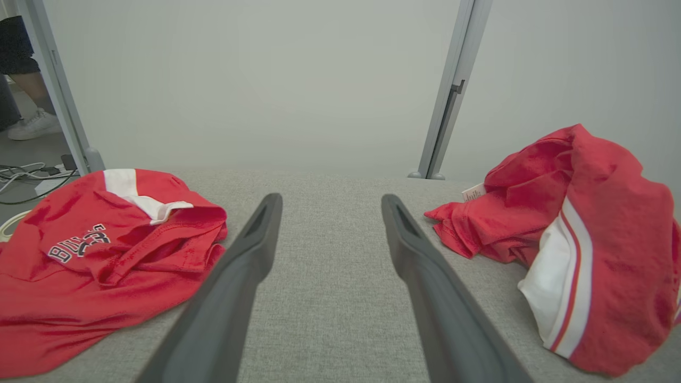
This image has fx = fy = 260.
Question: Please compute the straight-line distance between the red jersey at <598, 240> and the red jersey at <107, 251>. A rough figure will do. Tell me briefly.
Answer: 0.40 m or so.

